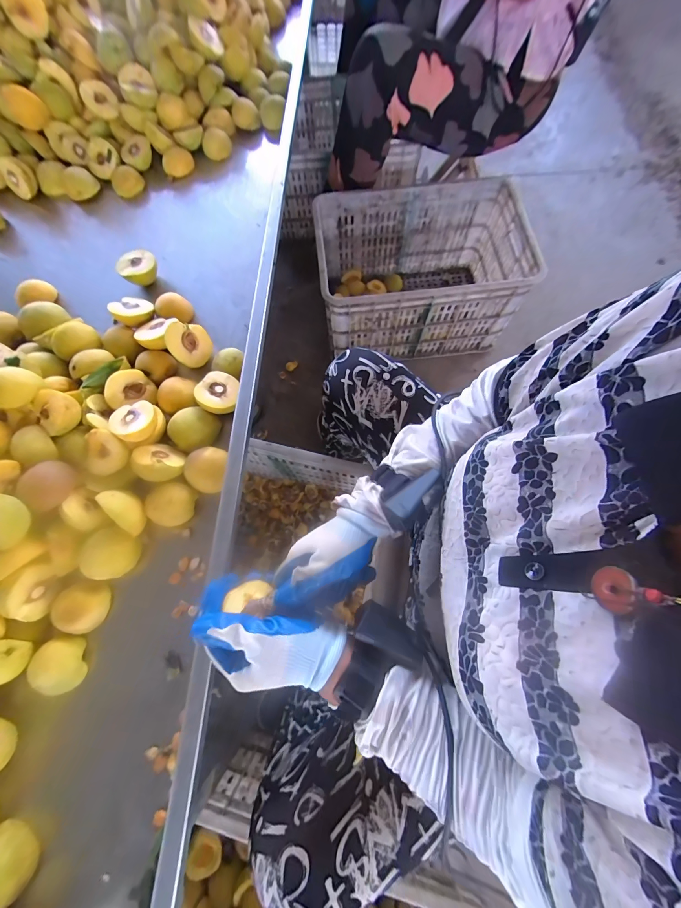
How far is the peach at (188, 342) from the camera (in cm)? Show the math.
Opposite edges: (192, 323), (192, 369)
Real size ≈ 7.5 cm
Size in the image = 369 - 323 = 46 px
Focal length ≈ 320 px
Distance from the camera = focal length × real size / size in the image = 320 × 7.5 / 46 = 52.2 cm
